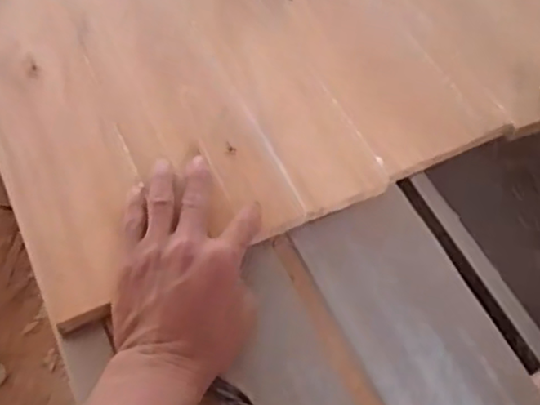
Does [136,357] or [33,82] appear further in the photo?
[33,82]

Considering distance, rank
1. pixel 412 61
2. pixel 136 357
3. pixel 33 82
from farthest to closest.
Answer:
pixel 412 61 → pixel 33 82 → pixel 136 357

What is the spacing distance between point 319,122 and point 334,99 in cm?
3.3

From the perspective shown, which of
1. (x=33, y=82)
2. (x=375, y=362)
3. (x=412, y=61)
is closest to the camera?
(x=375, y=362)

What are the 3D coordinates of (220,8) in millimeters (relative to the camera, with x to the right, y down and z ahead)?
(-49, -193, 636)

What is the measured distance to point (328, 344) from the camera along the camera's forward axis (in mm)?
500

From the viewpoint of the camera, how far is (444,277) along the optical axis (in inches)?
21.03

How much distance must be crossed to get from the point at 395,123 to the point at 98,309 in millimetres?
301

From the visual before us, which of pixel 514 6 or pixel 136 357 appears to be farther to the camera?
pixel 514 6

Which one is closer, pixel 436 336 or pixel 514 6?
pixel 436 336

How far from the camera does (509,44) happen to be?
0.661m

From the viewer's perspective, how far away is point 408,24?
657 millimetres

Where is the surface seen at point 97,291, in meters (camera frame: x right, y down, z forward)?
(-0.124, 0.064, 0.481)

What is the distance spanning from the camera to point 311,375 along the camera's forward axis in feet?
1.594

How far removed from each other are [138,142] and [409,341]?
26.9 cm

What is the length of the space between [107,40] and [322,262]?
0.285 metres

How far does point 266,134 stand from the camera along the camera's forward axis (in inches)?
22.36

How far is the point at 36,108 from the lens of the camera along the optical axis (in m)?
0.549

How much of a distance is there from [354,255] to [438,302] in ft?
0.247

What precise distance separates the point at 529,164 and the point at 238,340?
329mm

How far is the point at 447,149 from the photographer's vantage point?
1.900ft

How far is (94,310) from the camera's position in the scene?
47.3 centimetres

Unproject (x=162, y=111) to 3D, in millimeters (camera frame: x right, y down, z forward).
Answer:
(-93, -80, 566)
